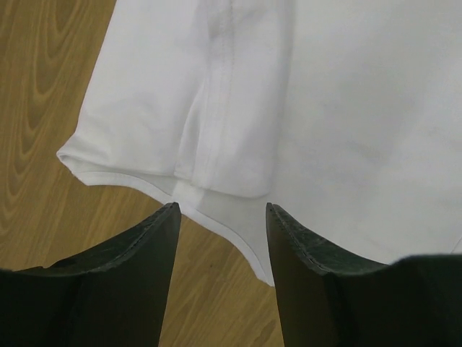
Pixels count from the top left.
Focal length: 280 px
Measured from the fingertips, the white fabric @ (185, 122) is 4 inches away.
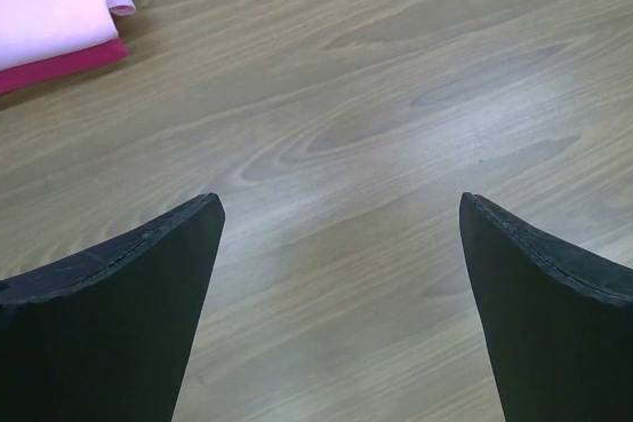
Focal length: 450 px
Measured from the fingertips, the red cloth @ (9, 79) is 12 inches away.
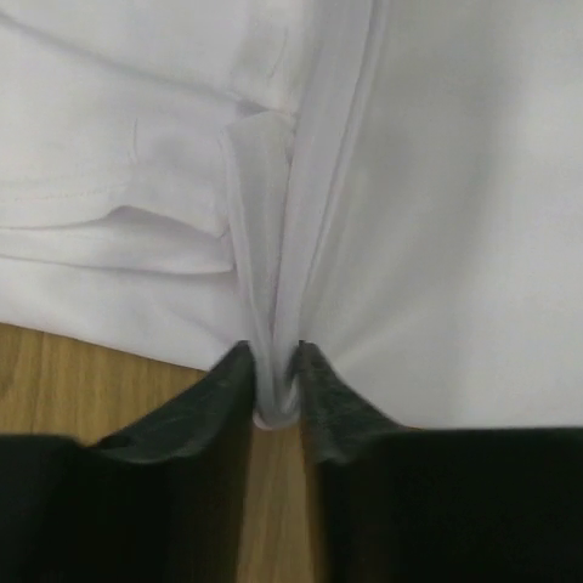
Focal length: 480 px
Measured from the fingertips, the white fabric @ (494, 286) is 3 inches away.
